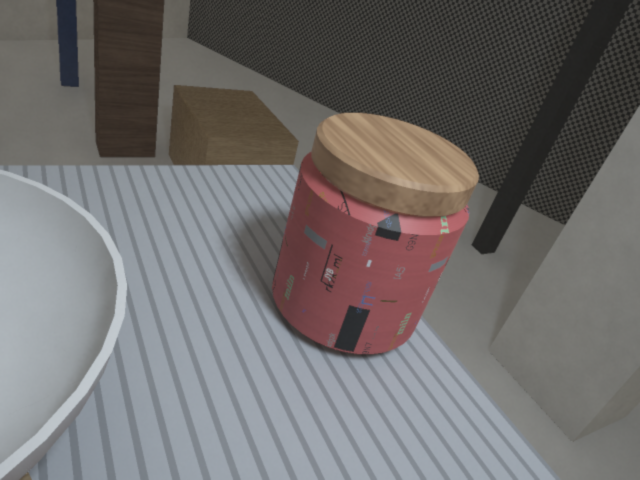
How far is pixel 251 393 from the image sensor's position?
20.5 centimetres

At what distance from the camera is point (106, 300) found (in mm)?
175

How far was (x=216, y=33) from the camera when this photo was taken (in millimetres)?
3170

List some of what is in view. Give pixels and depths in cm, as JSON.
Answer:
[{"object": "jar", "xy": [370, 231], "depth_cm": 19.3}]

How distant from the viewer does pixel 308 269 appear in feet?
0.71

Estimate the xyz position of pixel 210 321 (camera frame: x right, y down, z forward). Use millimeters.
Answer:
(-53, 39, 233)

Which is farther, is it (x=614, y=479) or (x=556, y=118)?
(x=556, y=118)

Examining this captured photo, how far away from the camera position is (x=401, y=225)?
193 mm

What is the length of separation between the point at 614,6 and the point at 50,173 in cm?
158.5

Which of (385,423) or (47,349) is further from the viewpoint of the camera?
(385,423)

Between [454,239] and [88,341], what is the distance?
150 millimetres

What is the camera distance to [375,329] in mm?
223

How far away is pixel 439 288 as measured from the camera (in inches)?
62.77

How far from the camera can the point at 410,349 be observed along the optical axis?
251 mm

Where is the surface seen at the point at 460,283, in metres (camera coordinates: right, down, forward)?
(0.478, 0.148, 1.649)

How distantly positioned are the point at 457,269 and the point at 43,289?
5.366ft

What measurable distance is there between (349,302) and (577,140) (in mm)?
2252

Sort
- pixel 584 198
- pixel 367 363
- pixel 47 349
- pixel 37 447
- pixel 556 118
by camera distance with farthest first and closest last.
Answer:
1. pixel 556 118
2. pixel 584 198
3. pixel 367 363
4. pixel 47 349
5. pixel 37 447
